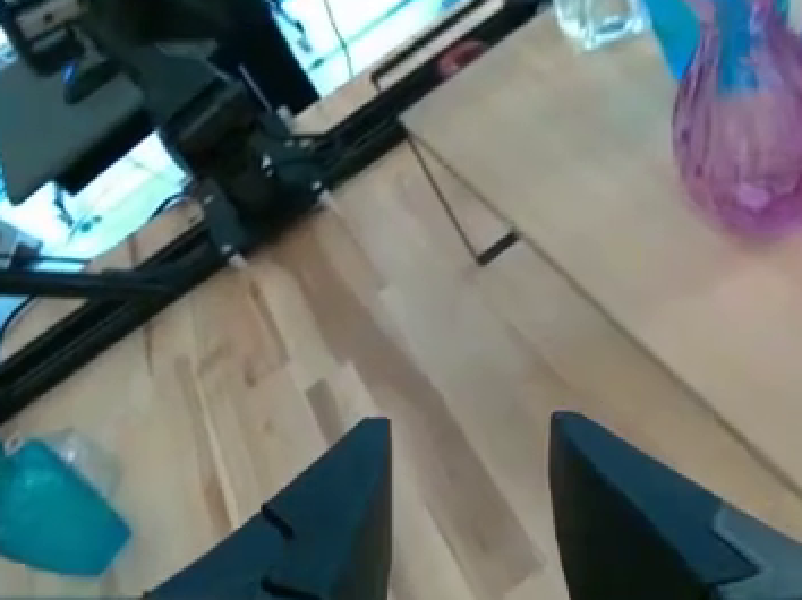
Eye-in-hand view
Turning the image 90 degrees clockwise, in which half would the pink vase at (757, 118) land, bottom or top? -> bottom
From the camera's view, to sweep the pink vase away from the gripper, do you sweep to the left? -> no
